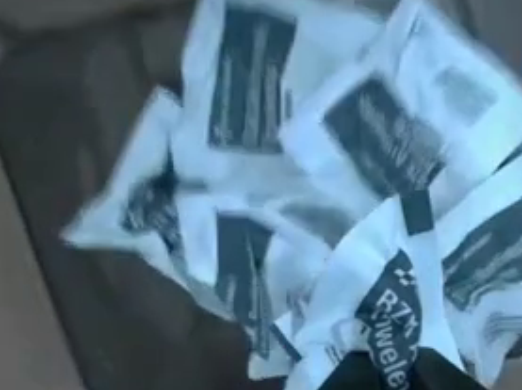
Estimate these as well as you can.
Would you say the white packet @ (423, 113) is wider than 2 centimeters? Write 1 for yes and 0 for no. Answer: 1
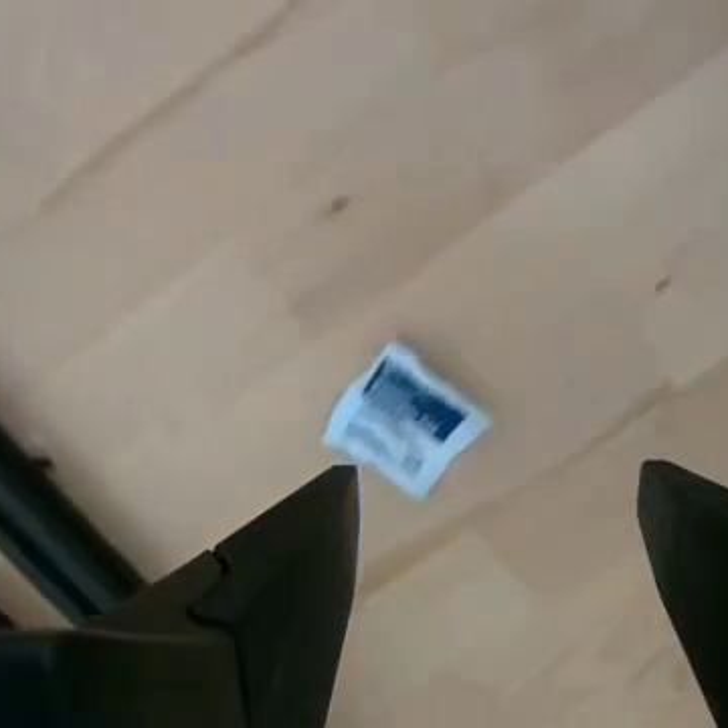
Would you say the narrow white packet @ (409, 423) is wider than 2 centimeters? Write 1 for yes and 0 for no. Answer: 1
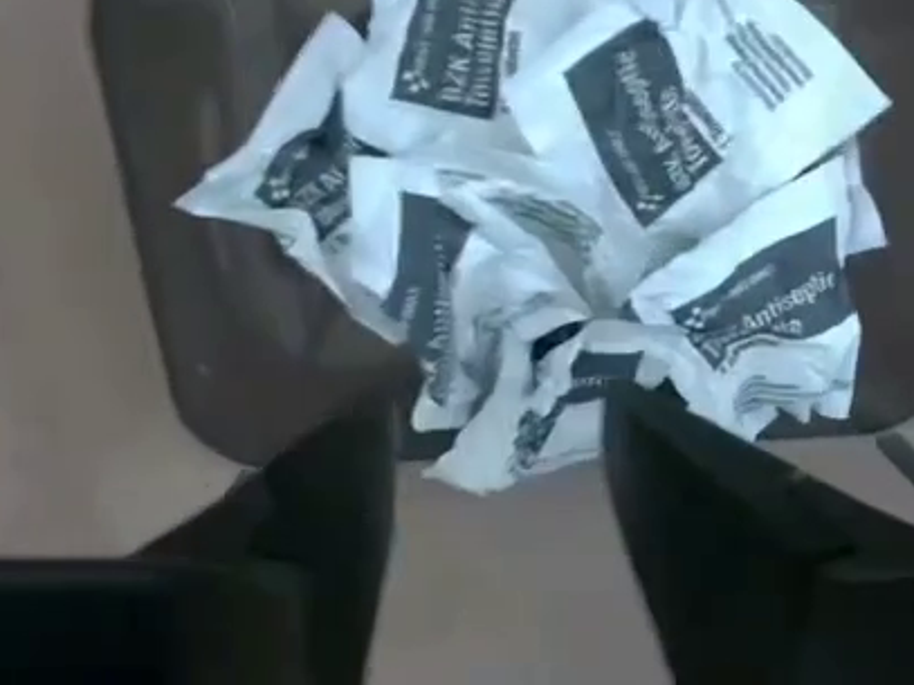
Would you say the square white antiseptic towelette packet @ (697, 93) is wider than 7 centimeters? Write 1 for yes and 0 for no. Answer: 0
